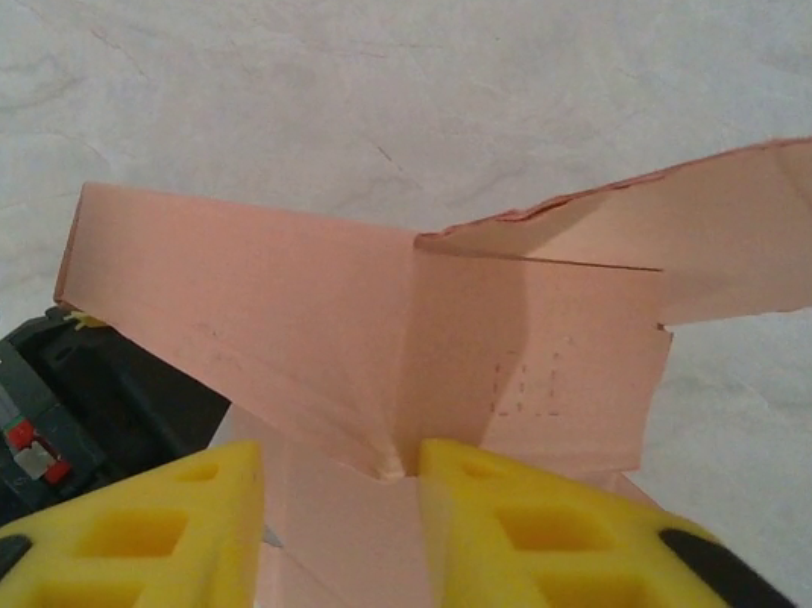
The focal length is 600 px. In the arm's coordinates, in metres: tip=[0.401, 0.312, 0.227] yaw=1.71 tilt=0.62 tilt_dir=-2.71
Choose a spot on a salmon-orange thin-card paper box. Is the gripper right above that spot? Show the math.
Salmon-orange thin-card paper box: at (507, 334)
Spot straight below the gripper: (340, 470)
Gap right in the image ~ 0.027 m
Gap up in the image ~ 0.020 m
Image right, in the arm's axes = (cos(yaw), sin(yaw)) = (cos(1.71), sin(1.71)) = (-0.139, 0.990)
Image up, in the arm's axes = (-sin(yaw), cos(yaw)) = (-0.990, -0.139)
Move = gap right * image right + gap up * image up = 0.027 * (-0.139, 0.990) + 0.020 * (-0.990, -0.139) = (-0.024, 0.024) m
Goal = tip + move = (0.401, 0.312) + (-0.024, 0.024) = (0.377, 0.336) m
Length of the move = sqrt((-0.024)**2 + 0.024**2) = 0.034 m
Lined up (within 0.02 m)? 0.034 >= 0.02, so no
